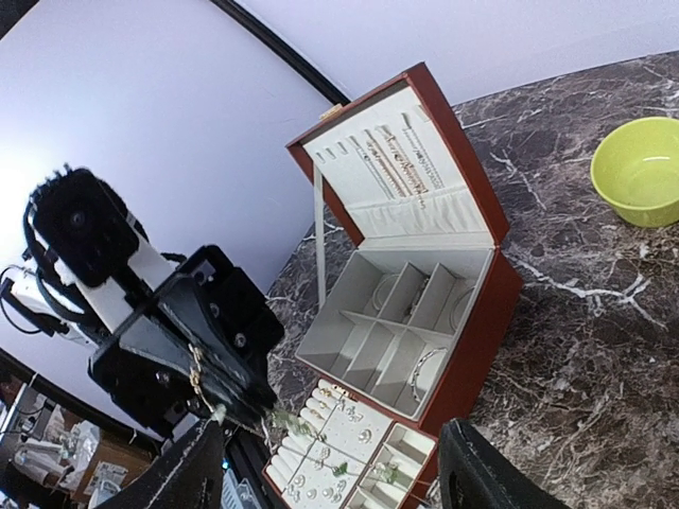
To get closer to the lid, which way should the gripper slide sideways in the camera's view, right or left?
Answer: Right
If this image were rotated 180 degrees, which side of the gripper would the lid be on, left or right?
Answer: Left
